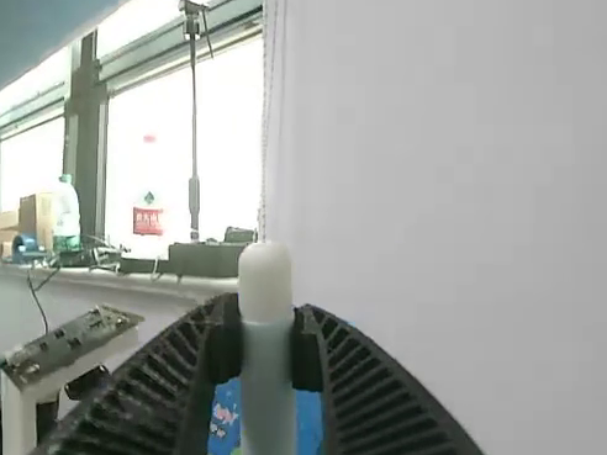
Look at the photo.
Of the two, the white round-tipped stick at column 268, row 402 and the spot at pixel column 125, row 174, the one nearest the camera is the white round-tipped stick at column 268, row 402.
From the white round-tipped stick at column 268, row 402 to the spot at pixel column 606, row 202 it is 0.415 m.
The photo places the spot at pixel column 586, row 336 at a depth of 0.454 m.
The estimated distance from the spot at pixel column 586, row 336 to the spot at pixel column 517, row 175 is 0.148 m.
The photo places the spot at pixel column 606, row 202 at a depth of 0.451 m.
Comparing the spot at pixel column 425, row 453 with the spot at pixel column 205, row 6, the object at greater depth is the spot at pixel column 205, row 6.
Measured from the camera, the spot at pixel column 517, row 175 is 0.504 m away.
The z-distance from the camera to the spot at pixel column 104, row 201 is 1.346 m.
